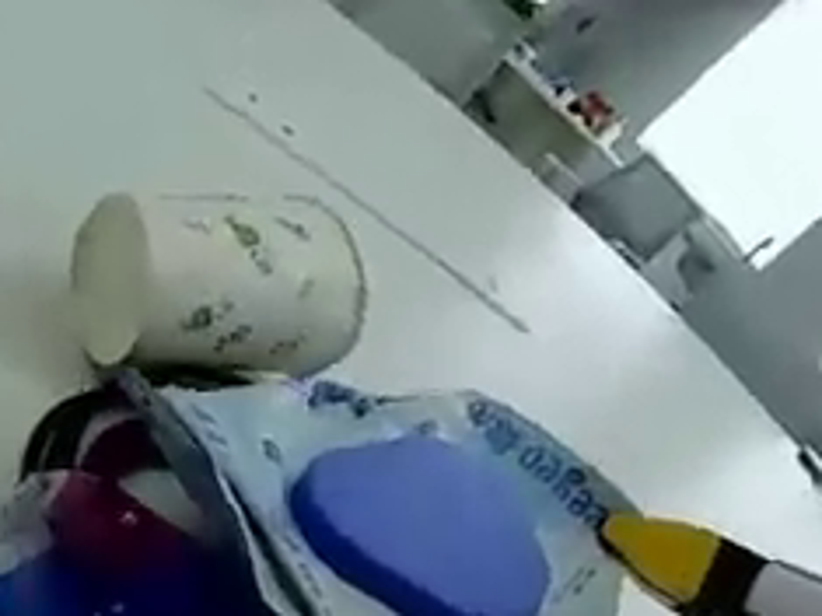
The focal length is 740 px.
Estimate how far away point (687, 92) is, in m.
4.296
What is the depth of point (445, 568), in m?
0.194
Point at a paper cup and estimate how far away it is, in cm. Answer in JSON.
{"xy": [180, 278], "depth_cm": 20.6}
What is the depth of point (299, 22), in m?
0.732
